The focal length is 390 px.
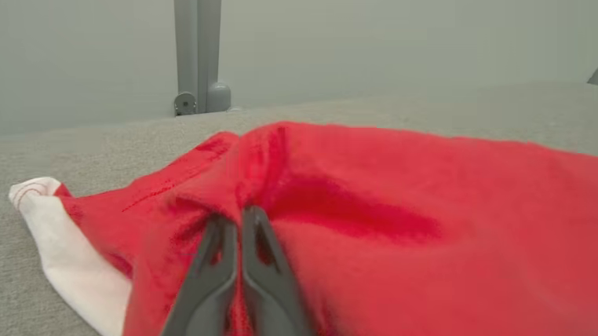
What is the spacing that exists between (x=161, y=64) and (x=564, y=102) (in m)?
0.482

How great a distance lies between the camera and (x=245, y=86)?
61.2cm

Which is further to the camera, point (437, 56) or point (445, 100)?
point (437, 56)

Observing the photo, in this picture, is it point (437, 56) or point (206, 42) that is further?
point (437, 56)

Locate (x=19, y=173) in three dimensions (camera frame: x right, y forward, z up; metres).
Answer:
(-0.163, 0.199, -0.002)

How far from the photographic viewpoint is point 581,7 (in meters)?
0.863

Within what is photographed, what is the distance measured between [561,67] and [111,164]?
3.399ft

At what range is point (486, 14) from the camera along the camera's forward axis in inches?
29.86

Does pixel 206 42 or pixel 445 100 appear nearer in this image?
pixel 445 100

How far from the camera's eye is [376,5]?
2.091 feet

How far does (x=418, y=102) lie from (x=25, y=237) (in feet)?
1.119

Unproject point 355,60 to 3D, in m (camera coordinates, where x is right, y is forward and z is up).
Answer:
(0.092, 0.684, 0.180)

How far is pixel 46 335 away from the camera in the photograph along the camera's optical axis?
0.430 ft

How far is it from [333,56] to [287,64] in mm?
81

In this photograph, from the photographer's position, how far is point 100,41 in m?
0.464

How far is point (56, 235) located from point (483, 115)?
0.370 meters

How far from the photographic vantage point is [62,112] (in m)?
0.487

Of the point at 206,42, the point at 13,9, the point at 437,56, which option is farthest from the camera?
the point at 437,56

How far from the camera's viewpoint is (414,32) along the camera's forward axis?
0.707 metres

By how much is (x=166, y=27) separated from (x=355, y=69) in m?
0.334

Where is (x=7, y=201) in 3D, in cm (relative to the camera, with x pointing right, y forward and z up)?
(-15.5, 18.0, -1.7)

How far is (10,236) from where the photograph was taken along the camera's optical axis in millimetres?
162

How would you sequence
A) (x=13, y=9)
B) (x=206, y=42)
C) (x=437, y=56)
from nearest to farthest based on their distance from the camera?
(x=13, y=9), (x=206, y=42), (x=437, y=56)
